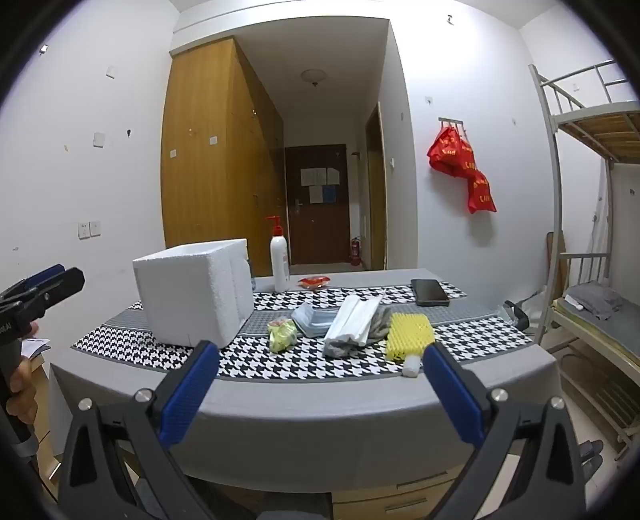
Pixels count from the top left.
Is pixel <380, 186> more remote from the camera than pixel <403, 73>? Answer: Yes
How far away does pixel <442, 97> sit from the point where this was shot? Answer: Approximately 1.23 m.
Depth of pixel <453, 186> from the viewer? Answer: Estimated at 1.39 m.
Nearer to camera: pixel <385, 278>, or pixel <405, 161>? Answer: The closer one is pixel <385, 278>.
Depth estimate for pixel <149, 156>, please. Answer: Approximately 1.32 m.
